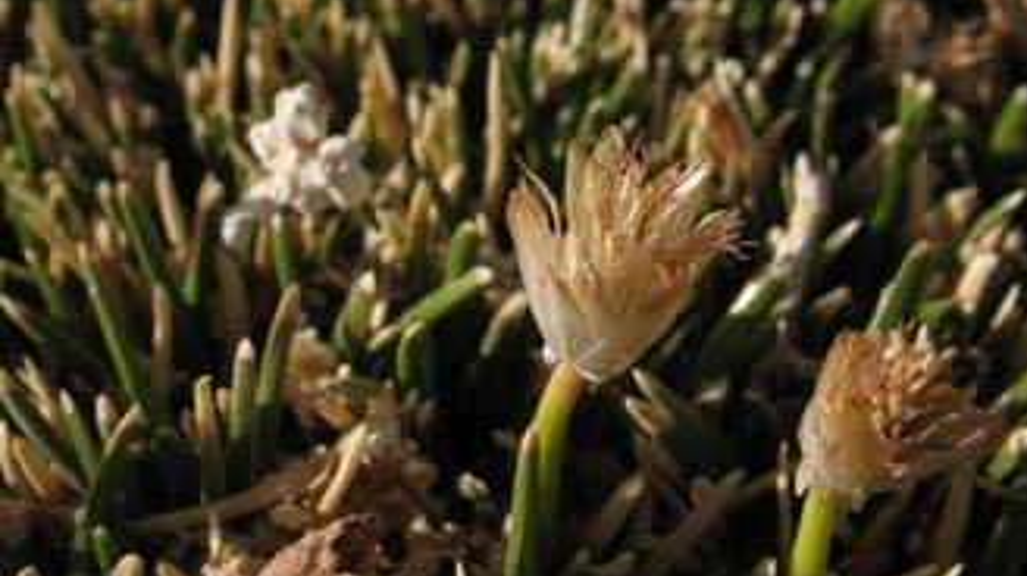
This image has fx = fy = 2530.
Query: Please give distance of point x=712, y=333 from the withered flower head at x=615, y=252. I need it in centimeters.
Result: 3.9 centimetres
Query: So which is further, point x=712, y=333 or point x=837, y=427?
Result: point x=712, y=333
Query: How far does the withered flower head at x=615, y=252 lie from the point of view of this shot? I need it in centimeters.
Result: 12.7 centimetres
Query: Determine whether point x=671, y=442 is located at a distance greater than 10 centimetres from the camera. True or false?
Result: true
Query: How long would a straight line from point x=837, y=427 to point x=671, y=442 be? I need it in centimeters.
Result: 2.8 centimetres
